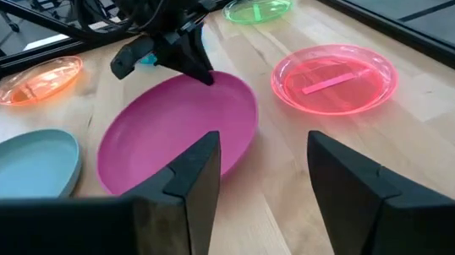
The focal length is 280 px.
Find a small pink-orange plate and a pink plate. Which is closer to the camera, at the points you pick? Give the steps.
Small pink-orange plate: pixel (42, 80), depth ~ 53.5 cm
Pink plate: pixel (184, 108), depth ~ 37.5 cm
Depths: 37.5 < 53.5
Answer: pink plate
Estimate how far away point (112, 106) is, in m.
0.424
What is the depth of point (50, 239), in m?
0.036
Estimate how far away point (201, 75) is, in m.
0.371
